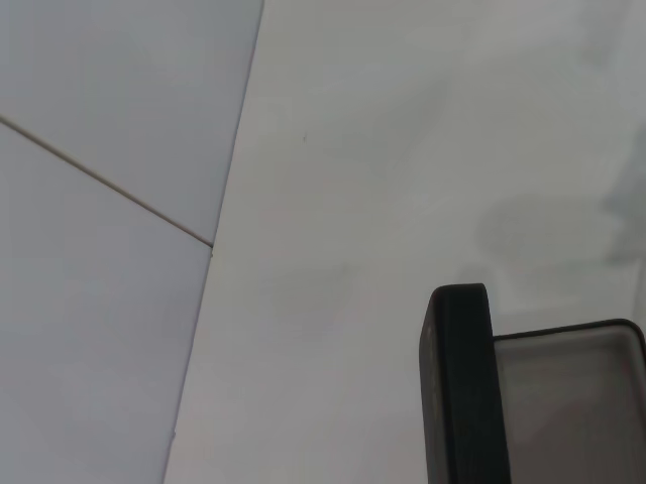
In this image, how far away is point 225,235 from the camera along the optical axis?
0.463m

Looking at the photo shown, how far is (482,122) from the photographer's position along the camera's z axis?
37.1 centimetres

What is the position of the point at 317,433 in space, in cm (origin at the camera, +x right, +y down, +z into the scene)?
(0.1, 10.4, 34.1)

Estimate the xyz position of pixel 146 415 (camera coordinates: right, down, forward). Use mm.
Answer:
(-106, 107, 387)

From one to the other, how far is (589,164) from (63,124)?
29.9 centimetres

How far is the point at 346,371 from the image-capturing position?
34.8 centimetres

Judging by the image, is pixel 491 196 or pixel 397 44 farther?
pixel 397 44

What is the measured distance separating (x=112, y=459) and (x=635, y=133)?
0.335 metres

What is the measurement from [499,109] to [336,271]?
13.8 centimetres

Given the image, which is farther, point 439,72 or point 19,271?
point 439,72

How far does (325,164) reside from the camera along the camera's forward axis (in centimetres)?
43.9

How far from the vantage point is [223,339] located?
41.8cm

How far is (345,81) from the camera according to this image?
1.533ft

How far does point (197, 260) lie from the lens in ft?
1.462

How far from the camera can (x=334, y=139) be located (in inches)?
17.53

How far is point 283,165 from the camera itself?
0.466m

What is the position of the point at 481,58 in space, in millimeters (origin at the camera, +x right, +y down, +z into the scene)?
(105, -119, 394)

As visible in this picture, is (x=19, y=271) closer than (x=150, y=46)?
Yes

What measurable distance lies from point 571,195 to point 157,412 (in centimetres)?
27.7

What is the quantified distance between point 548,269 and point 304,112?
0.805ft

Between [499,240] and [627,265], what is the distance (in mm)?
64
